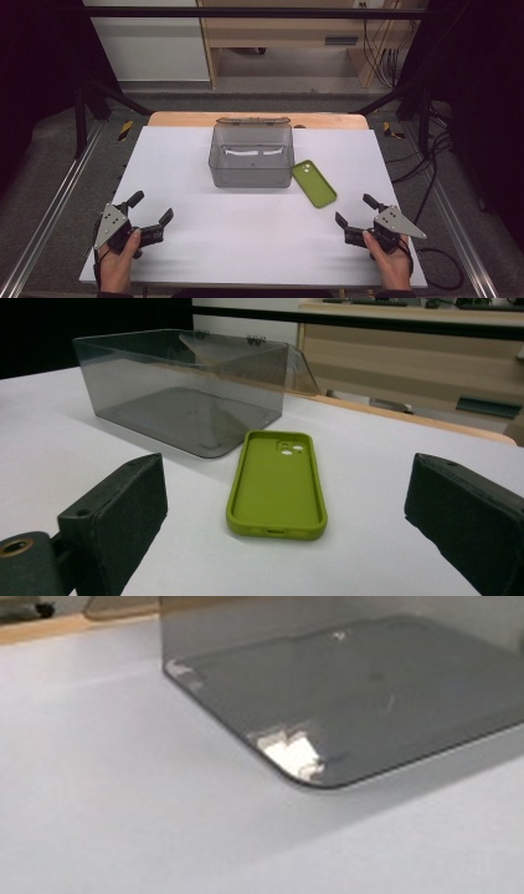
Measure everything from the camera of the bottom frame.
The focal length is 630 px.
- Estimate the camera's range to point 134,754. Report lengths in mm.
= 309
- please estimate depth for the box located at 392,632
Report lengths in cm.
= 26.5
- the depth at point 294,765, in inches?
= 11.5
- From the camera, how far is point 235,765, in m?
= 0.304
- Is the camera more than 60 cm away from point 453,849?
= no
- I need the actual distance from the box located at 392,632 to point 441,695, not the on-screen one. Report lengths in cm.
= 5.4
